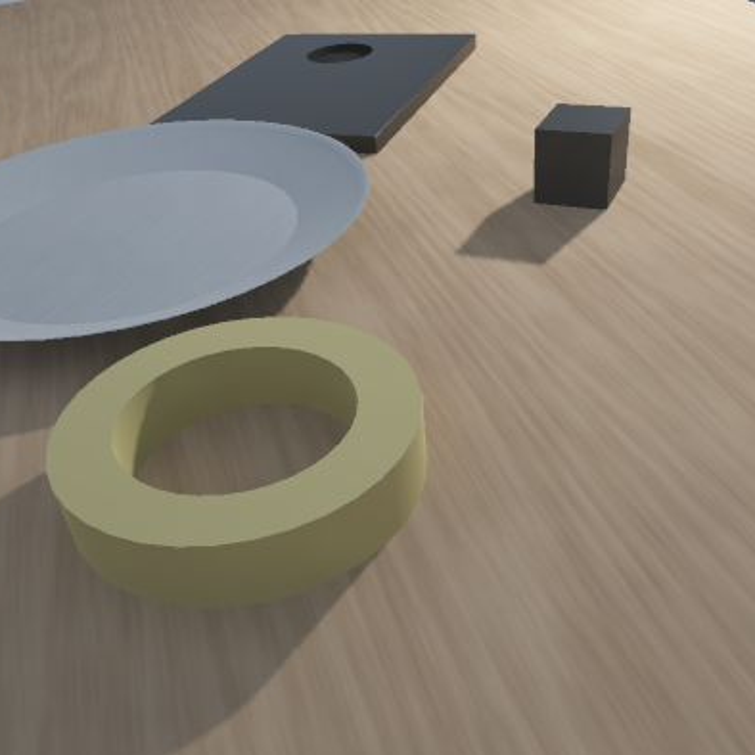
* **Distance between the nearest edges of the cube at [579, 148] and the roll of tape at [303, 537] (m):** 0.16
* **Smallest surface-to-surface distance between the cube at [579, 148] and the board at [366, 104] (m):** 0.10
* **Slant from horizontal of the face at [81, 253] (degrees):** 0
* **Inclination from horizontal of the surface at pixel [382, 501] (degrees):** 90
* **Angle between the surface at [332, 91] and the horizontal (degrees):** 0
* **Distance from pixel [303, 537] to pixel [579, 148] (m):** 0.26
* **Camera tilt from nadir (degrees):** 56
